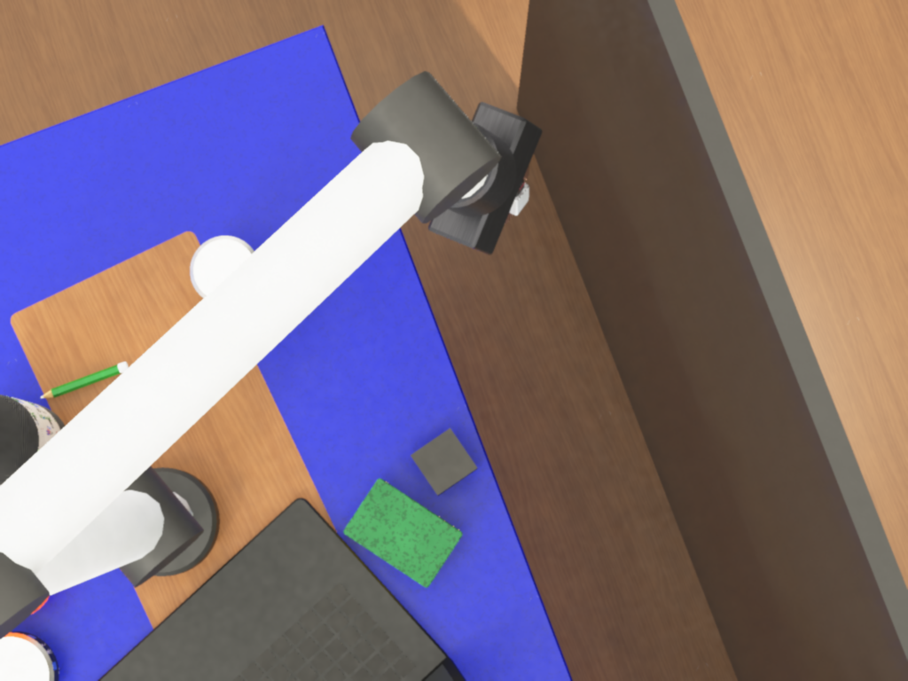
### What's the z-distance of the pencil @ x=86, y=380 from the camera, in feet? Round it. Reply in plain English.
In camera coordinates, the pencil @ x=86, y=380 has a depth of 7 ft.

### ok so the spot at pixel x=506, y=148 and the sponge @ x=403, y=532, which one is further away from the camera in this shot
Reply in plain English.
Of the spot at pixel x=506, y=148 and the sponge @ x=403, y=532, the one with the larger depth is the sponge @ x=403, y=532.

### Which is nearer to the camera, would you say: the spot at pixel x=214, y=677 or the spot at pixel x=575, y=228? Reply in plain English.
In the comparison between the spot at pixel x=214, y=677 and the spot at pixel x=575, y=228, the closer to the camera is the spot at pixel x=214, y=677.

### Does the block @ x=443, y=462 lie beyond 5.3 ft of the camera?
yep

